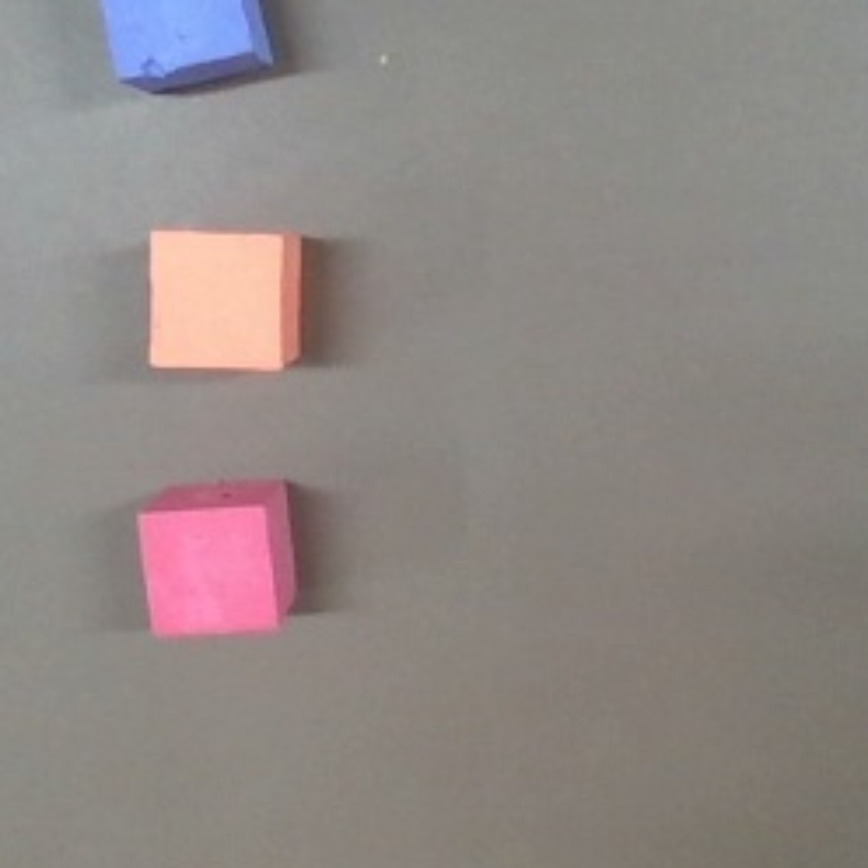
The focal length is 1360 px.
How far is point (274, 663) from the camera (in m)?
0.69
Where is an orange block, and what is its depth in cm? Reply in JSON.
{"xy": [222, 285], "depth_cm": 59.6}
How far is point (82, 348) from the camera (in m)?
0.67
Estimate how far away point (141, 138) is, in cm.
64.6
